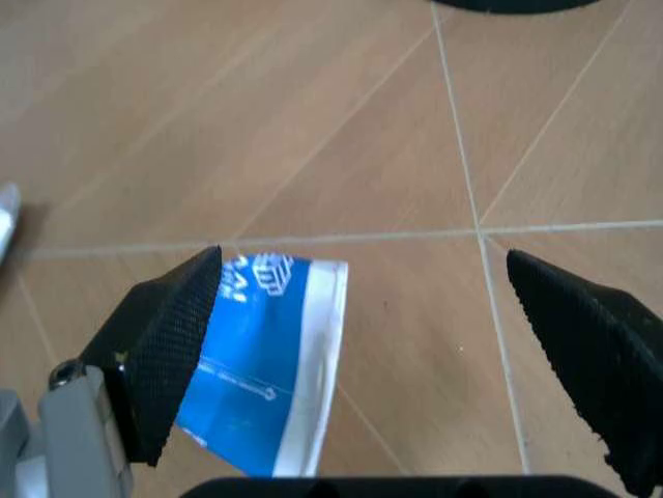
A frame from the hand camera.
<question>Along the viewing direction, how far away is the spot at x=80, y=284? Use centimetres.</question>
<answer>I'd say 26.3 centimetres.</answer>
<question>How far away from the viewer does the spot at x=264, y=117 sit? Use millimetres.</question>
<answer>It's about 317 millimetres away.</answer>
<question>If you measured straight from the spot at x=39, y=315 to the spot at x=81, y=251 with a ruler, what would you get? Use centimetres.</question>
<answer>4.6 centimetres or so.</answer>
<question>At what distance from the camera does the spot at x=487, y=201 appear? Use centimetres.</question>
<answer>Maybe 26.5 centimetres.</answer>
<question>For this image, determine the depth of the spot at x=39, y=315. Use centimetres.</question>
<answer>The spot at x=39, y=315 sits about 25.5 centimetres away.</answer>
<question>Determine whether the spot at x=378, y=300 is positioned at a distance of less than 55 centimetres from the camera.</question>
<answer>Yes.</answer>
